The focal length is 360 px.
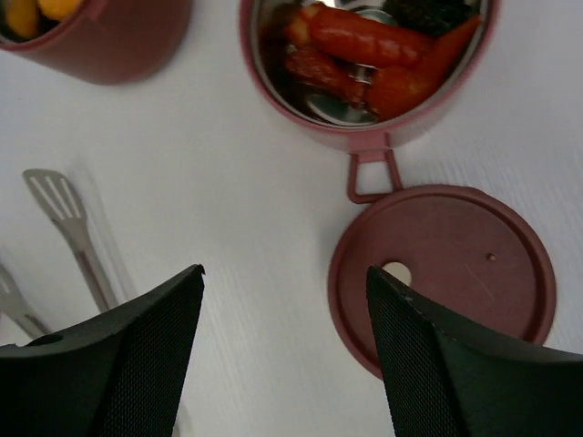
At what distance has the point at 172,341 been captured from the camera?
0.110m

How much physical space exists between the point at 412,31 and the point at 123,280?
11.84 inches

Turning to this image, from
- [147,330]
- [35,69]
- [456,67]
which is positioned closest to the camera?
[147,330]

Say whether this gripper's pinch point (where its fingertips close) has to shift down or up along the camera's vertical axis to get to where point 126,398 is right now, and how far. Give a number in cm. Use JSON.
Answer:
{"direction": "down", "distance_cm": 2.0}

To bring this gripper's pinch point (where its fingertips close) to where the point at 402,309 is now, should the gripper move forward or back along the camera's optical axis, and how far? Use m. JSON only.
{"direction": "back", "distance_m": 0.045}

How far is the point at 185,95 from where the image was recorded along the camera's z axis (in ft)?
0.976

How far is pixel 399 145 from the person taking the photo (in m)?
0.248

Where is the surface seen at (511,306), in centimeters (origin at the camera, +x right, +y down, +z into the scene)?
(14.5, 5.6, 23.3)

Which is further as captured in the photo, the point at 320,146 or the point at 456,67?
the point at 320,146

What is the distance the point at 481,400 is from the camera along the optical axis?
0.203 ft

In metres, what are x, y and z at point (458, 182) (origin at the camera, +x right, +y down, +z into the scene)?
(0.114, -0.027, 0.242)

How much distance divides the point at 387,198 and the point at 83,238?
26.5 cm

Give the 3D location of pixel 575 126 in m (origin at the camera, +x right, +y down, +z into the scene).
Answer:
(0.179, -0.060, 0.222)

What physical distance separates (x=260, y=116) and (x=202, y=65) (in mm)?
69

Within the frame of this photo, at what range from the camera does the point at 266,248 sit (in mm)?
281

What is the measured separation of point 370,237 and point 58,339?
21.0cm

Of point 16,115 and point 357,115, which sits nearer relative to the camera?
point 357,115

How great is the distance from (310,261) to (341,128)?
109mm

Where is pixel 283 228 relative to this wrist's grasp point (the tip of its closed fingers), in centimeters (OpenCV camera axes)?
(-0.2, -1.4, 12.8)

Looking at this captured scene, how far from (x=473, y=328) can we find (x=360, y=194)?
7.10 inches

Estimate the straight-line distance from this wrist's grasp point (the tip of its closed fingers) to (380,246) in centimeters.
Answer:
12.5

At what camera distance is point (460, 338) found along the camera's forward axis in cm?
7.8

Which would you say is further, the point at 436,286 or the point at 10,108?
the point at 10,108

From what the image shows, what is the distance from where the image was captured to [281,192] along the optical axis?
10.89 inches

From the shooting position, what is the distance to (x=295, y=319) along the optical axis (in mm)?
277

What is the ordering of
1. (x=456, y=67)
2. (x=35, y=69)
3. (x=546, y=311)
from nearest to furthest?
(x=456, y=67)
(x=546, y=311)
(x=35, y=69)

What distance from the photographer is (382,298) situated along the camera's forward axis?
127mm
